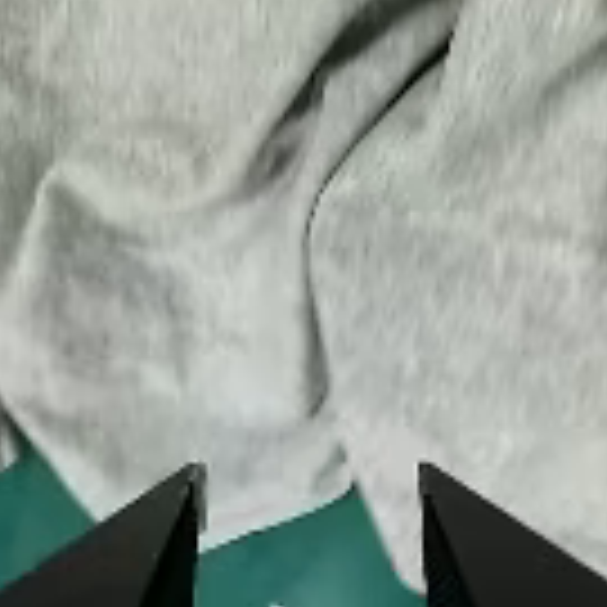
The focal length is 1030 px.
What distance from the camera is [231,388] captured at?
37.1cm

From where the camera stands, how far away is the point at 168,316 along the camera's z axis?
1.233 feet

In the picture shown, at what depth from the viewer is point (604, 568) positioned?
12.36 inches

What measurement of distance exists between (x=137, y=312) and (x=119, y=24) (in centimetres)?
10.3

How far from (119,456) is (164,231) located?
0.094m

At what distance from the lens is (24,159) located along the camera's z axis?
0.372 meters

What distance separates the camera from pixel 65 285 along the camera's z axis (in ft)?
1.246

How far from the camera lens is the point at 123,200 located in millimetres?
363

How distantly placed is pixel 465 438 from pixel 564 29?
124mm

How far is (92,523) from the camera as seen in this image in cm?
44.4

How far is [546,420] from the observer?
0.310 metres

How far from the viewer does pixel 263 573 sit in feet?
1.306

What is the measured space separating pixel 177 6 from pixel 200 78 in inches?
0.90

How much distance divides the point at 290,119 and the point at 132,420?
0.136 m

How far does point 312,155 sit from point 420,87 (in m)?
0.040

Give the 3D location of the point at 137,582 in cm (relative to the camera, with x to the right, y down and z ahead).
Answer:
(-2.0, 3.4, 12.4)

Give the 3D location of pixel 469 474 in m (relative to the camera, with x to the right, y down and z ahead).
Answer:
(0.051, 0.053, 0.321)

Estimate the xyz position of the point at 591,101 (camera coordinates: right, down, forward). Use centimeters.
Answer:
(7.9, -5.6, 29.1)
